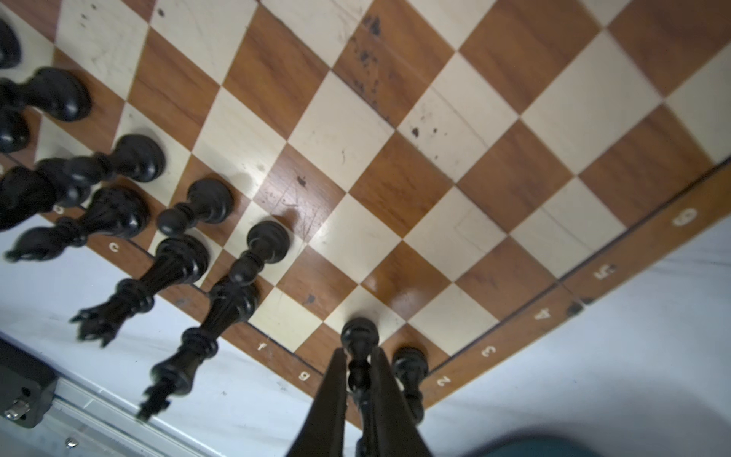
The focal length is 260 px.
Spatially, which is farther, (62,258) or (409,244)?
(62,258)

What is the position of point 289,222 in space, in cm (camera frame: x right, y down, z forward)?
(-2.5, 0.2, 9.5)

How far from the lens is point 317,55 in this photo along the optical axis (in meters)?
0.075

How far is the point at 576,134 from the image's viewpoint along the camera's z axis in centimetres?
7.4

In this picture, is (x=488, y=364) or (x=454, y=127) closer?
(x=454, y=127)

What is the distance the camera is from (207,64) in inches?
3.12

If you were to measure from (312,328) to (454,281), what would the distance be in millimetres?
64

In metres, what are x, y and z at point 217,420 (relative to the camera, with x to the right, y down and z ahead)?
(-0.096, 0.133, 0.177)

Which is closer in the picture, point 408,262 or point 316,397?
point 316,397

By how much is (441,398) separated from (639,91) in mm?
129

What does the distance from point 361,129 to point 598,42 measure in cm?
6.5

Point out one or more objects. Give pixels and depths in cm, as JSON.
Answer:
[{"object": "board", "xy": [434, 158], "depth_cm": 8.1}, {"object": "black pawn", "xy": [358, 334], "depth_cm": 10.3}]

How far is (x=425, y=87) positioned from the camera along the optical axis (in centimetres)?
7.5

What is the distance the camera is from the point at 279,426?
0.171m

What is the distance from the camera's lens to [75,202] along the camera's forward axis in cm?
9.9

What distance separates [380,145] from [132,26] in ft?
0.274

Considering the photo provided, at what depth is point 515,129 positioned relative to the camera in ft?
0.248

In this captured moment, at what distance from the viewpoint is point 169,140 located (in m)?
0.090
